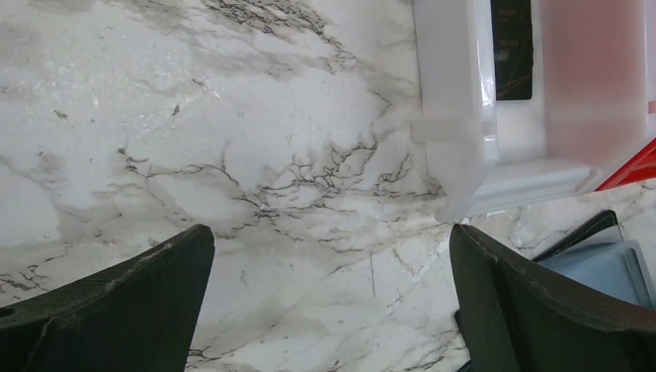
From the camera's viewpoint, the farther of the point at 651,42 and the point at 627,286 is the point at 627,286.
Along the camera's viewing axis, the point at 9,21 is 21.7 centimetres out.
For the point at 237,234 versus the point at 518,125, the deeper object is the point at 518,125.
